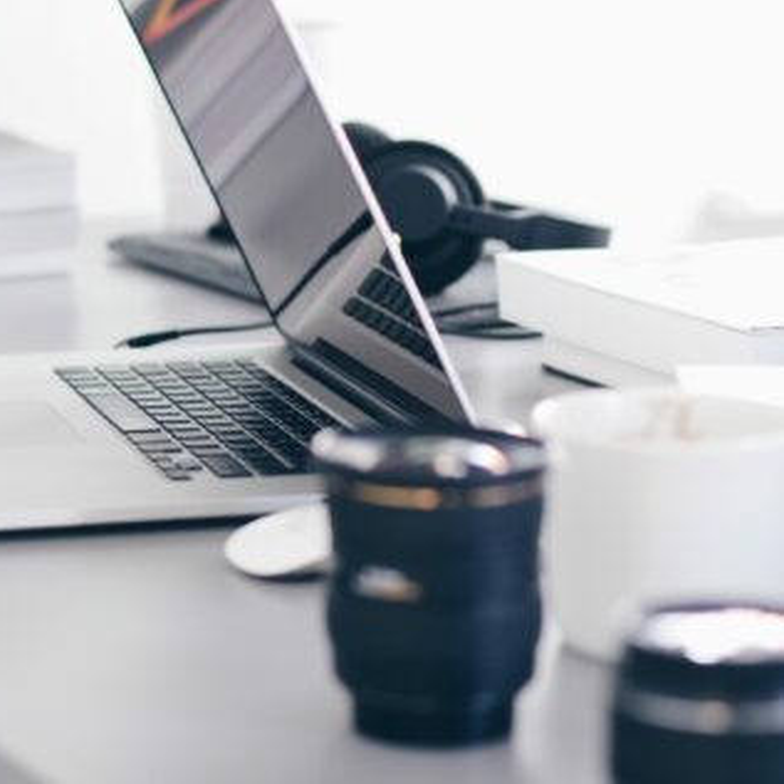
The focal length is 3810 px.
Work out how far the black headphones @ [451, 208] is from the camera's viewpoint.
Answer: I'd estimate 196.3 cm.
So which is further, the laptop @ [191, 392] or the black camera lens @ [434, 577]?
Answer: The laptop sits farther back.
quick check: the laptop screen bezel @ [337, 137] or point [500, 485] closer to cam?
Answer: It looks like point [500, 485] is nearer.
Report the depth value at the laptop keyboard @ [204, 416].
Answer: I'd say 166.0 cm.
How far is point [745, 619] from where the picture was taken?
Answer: Estimated at 114.7 cm.
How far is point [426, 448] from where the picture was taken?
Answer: Somewhere near 123.3 cm.
